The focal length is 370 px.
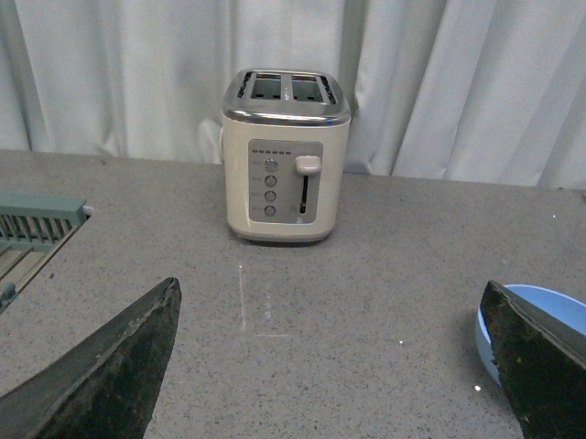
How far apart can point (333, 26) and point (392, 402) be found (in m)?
0.525

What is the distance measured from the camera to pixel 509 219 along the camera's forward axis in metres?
0.609

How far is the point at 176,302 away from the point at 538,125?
751mm

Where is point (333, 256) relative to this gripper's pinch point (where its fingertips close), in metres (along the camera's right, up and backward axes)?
(0.045, -0.024, -0.393)

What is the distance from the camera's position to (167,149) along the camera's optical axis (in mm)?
709

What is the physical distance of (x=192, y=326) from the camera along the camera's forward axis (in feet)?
1.244

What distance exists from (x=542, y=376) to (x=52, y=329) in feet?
1.384

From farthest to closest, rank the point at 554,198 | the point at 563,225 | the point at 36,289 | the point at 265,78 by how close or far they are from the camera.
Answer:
the point at 554,198 → the point at 563,225 → the point at 265,78 → the point at 36,289

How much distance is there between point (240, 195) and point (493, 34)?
48.1 centimetres

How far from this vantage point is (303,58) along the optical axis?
591 mm

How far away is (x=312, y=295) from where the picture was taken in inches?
16.84

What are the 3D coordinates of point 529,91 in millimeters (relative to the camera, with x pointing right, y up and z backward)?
(400, 225, -610)

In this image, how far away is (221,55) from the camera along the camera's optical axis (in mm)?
615

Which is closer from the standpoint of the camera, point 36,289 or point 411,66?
point 36,289

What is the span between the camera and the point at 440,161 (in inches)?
27.12

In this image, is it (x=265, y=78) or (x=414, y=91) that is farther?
(x=414, y=91)

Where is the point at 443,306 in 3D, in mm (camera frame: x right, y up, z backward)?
(177, -96, -427)

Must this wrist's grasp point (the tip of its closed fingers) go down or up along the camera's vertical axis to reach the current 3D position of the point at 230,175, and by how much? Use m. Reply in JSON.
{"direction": "up", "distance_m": 0.079}

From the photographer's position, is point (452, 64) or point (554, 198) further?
point (554, 198)

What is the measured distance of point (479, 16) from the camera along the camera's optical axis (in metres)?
0.545

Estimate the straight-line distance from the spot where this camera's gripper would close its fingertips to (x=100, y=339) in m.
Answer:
0.057

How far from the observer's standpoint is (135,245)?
0.490 m

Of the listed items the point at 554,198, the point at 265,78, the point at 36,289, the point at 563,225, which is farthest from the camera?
the point at 554,198

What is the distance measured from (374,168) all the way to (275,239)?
1.035ft

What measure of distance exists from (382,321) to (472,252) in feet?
0.696

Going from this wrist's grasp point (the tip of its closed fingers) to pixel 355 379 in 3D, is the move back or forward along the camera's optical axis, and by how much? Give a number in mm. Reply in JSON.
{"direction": "forward", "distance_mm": 237}

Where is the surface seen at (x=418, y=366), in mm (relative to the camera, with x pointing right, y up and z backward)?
(123, -138, -355)
